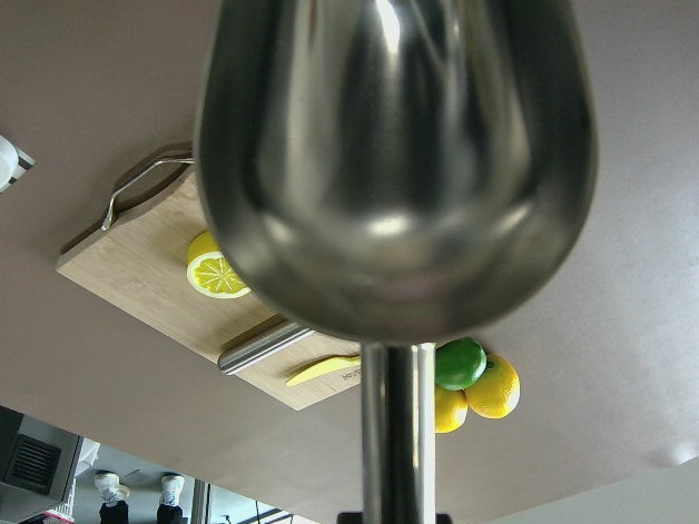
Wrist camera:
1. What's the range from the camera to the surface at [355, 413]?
about 27.1 inches
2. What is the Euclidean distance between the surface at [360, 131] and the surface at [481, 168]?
about 1.2 inches
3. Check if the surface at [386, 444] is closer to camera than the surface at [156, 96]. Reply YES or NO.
YES
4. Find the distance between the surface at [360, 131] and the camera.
about 4.5 inches
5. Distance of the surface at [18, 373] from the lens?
about 21.6 inches
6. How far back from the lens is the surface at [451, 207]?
about 4.6 inches
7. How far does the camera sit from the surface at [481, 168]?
about 4.7 inches
